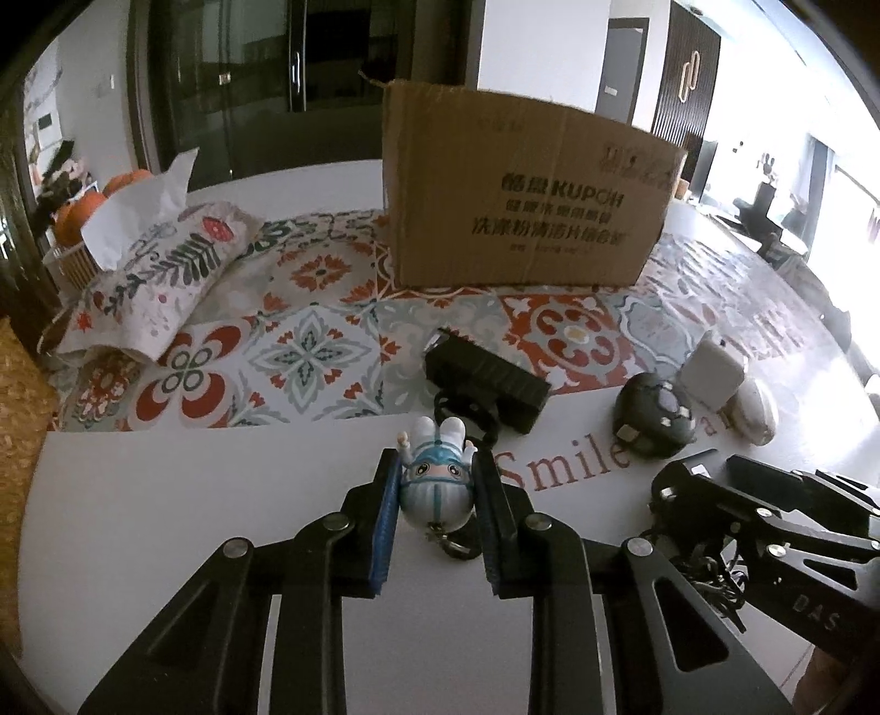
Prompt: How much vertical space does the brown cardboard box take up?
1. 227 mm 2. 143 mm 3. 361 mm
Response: 2

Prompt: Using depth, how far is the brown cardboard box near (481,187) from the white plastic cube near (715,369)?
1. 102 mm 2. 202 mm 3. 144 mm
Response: 2

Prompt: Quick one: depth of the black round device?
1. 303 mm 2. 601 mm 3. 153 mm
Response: 3

